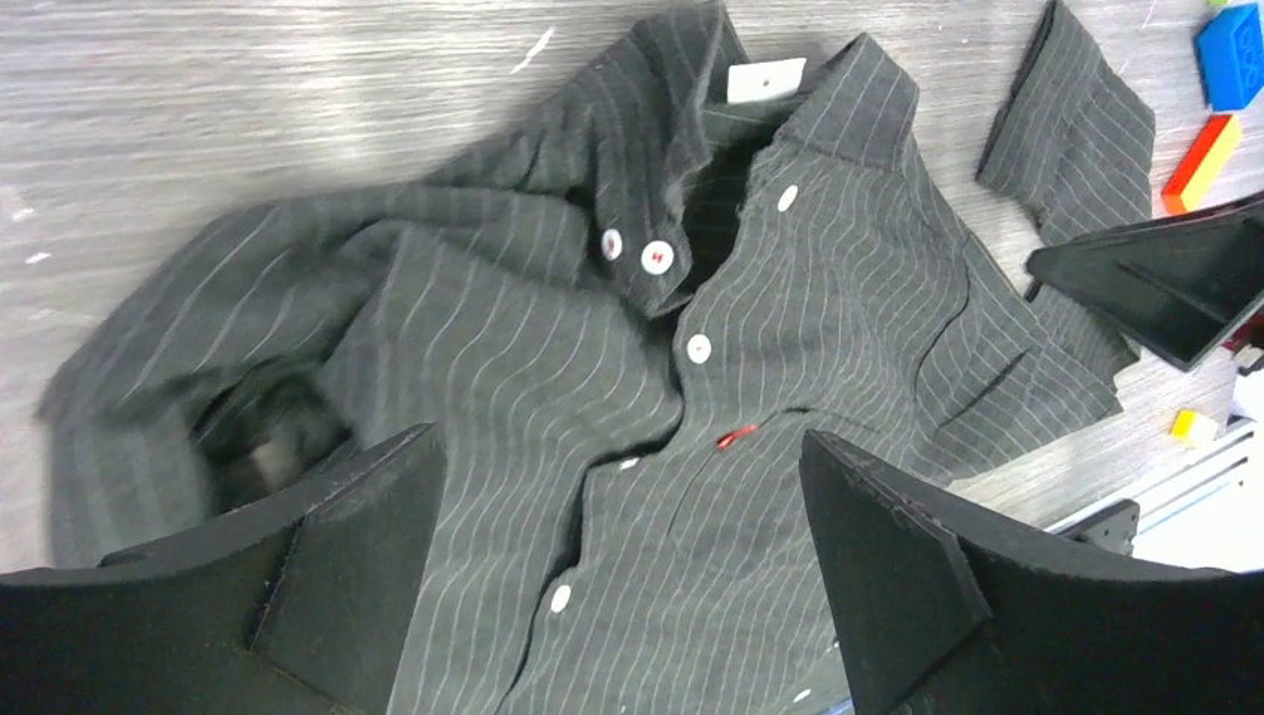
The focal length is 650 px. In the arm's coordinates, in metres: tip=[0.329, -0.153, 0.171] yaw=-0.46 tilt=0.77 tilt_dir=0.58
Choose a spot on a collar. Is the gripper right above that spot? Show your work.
Collar: at (878, 97)
Going straight down, the gripper lands at: (503, 354)
Offset right in the picture ≈ 0.172 m
Offset up in the picture ≈ 0.101 m
Picture right, in the arm's axes = (cos(yaw), sin(yaw)) = (cos(-0.46), sin(-0.46)) = (0.896, -0.444)
Picture up, in the arm's axes = (-sin(yaw), cos(yaw)) = (0.444, 0.896)
Move = offset right · picture right + offset up · picture up = 0.172 · (0.896, -0.444) + 0.101 · (0.444, 0.896) = (0.199, 0.014) m
New position = tip + move = (0.329, -0.153) + (0.199, 0.014) = (0.528, -0.139) m
Length of the move = √(0.199² + 0.014²) = 0.199 m
Lined up (within 0.02 m)? 0.199 ≥ 0.02, so no
